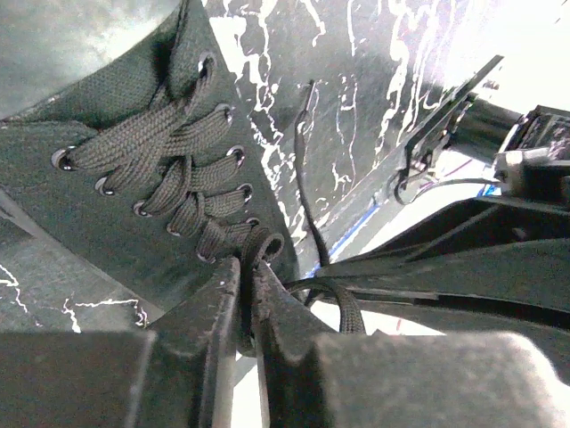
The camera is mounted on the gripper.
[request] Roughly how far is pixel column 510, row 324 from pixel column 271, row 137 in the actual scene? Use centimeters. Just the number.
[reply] 14.8
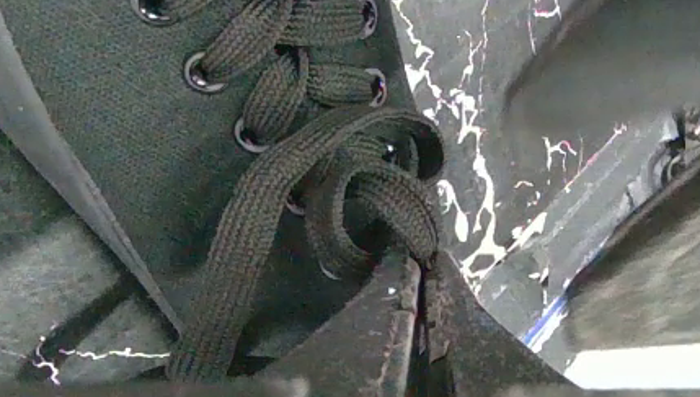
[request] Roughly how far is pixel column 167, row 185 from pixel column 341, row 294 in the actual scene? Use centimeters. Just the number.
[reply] 4.2
